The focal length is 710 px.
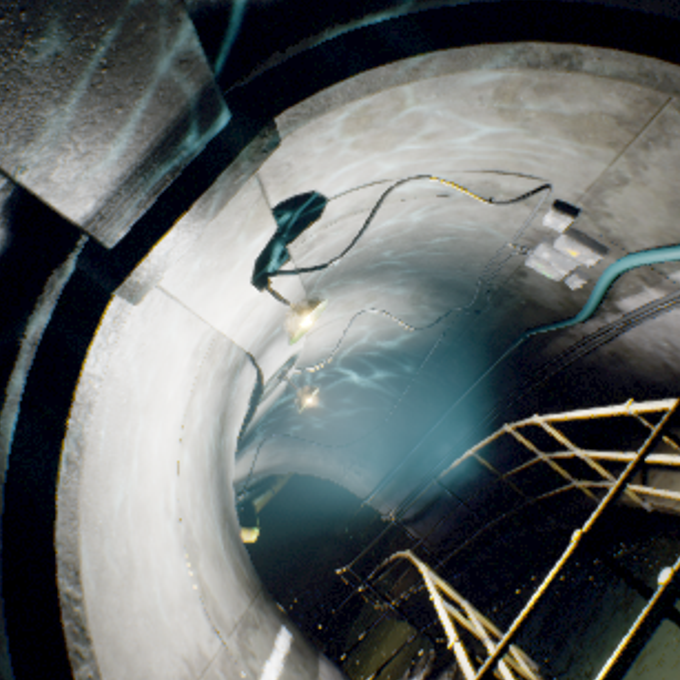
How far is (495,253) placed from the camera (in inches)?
293

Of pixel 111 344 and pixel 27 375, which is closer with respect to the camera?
pixel 27 375

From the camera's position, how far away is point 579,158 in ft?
15.8

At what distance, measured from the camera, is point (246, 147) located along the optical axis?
3.16 m

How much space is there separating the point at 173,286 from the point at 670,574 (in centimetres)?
280

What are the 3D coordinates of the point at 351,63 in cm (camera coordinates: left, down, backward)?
(-5, -130, -321)

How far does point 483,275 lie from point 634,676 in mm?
4226

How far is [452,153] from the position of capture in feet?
16.6

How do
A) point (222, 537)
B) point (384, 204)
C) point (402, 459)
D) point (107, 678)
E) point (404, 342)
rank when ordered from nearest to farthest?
point (107, 678), point (384, 204), point (222, 537), point (404, 342), point (402, 459)

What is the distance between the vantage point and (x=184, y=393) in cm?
565

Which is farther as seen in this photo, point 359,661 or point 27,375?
point 359,661

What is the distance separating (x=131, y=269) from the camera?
10.1 feet

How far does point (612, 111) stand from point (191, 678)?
14.3ft

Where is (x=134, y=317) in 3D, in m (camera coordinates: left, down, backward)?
(1.17, -0.14, -4.04)

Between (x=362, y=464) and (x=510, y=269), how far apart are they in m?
6.34

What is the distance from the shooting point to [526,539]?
33.8 feet

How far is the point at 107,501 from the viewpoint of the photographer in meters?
4.19

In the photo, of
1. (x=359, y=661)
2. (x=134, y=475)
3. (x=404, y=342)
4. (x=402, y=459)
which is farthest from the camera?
(x=359, y=661)

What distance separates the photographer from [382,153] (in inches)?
191

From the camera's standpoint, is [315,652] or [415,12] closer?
[415,12]

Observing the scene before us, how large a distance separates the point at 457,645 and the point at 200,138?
3154 mm

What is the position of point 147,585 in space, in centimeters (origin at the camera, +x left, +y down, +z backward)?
(121, 153, -463)

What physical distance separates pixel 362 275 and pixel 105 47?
6.16 metres
